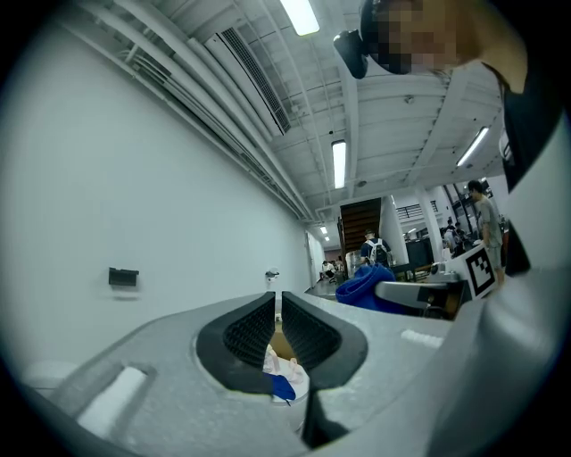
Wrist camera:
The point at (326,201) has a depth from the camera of 3.726 m.
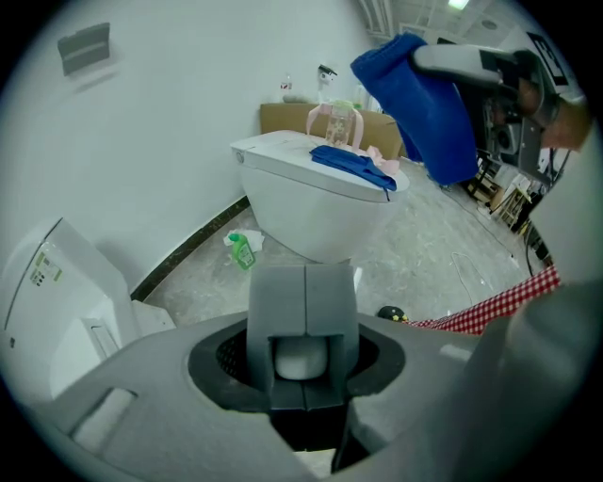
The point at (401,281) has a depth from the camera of 0.649 m.
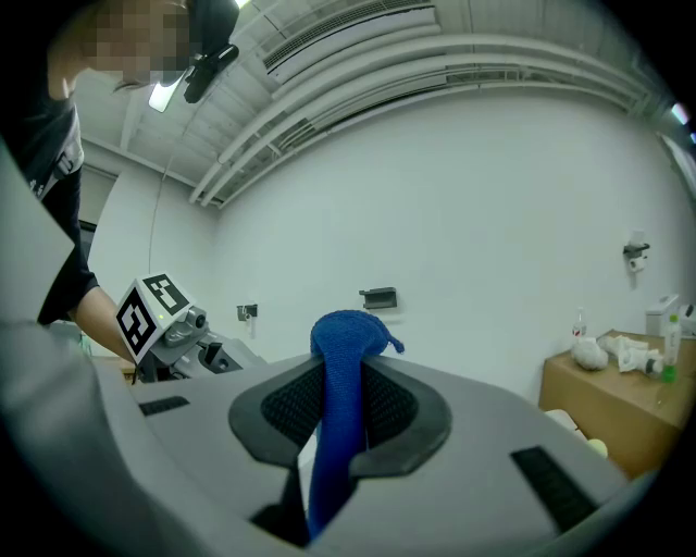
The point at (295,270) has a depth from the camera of 1.174 m.
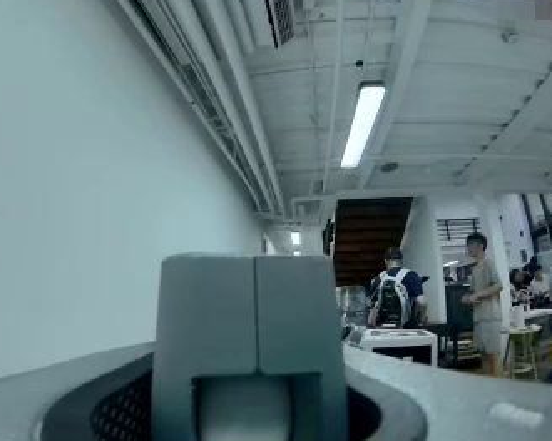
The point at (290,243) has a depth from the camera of 4.539 m.
